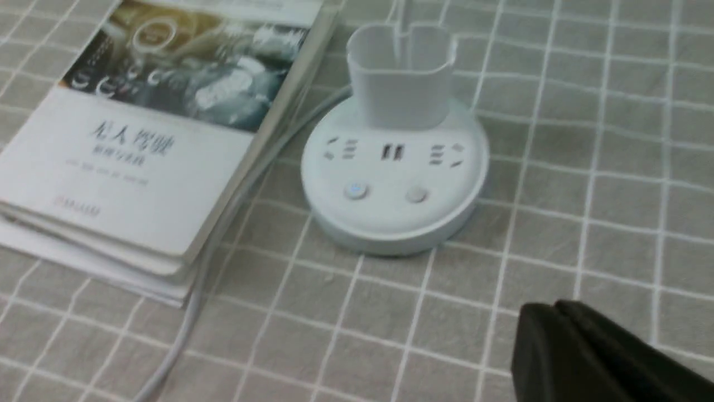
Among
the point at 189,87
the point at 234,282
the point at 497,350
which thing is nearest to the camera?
the point at 497,350

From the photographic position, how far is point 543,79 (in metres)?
0.422

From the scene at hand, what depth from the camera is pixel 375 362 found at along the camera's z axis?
322 millimetres

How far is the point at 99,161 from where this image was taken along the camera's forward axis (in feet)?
1.227

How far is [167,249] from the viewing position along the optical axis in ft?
1.100

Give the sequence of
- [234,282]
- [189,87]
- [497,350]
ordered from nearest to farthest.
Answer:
1. [497,350]
2. [234,282]
3. [189,87]

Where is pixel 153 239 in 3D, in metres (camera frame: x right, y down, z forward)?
(-0.136, 0.022, 0.340)

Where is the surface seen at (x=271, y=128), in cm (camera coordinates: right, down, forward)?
(-6.6, -6.0, 38.9)

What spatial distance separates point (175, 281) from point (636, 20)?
437mm

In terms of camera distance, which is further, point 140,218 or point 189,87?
point 189,87

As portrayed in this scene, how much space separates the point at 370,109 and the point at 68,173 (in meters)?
0.225

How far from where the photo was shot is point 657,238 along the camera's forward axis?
0.348m

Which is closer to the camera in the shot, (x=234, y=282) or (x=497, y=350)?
(x=497, y=350)

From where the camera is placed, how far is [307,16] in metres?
0.425

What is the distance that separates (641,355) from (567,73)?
378mm

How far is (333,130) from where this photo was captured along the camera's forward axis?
0.378 meters

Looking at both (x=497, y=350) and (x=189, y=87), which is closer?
(x=497, y=350)

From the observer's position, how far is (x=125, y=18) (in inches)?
17.45

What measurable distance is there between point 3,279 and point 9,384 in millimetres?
81

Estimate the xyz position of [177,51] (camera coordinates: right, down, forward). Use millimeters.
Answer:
(-148, -127, 418)

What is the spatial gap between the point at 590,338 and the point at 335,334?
0.247m

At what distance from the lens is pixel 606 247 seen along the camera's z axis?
1.140 feet

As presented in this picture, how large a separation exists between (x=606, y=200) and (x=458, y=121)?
0.119 meters
